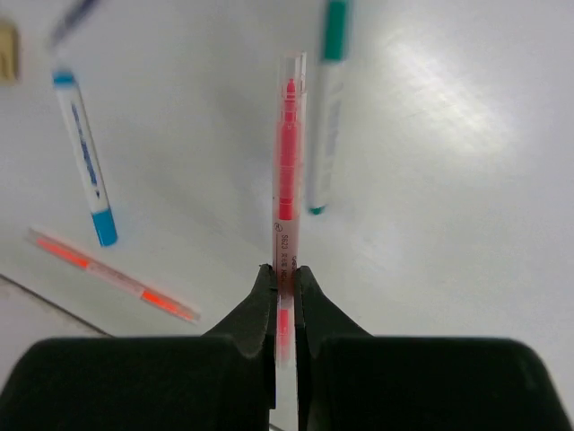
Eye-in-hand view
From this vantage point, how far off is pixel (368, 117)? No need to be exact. ~21 centimetres
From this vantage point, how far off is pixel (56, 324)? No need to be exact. ~32 centimetres
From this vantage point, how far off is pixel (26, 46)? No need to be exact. ~21 centimetres
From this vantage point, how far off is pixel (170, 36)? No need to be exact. ~20 centimetres
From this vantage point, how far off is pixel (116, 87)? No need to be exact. ~22 centimetres
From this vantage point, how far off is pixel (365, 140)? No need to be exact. ~21 centimetres
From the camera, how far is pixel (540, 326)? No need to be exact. ~26 centimetres
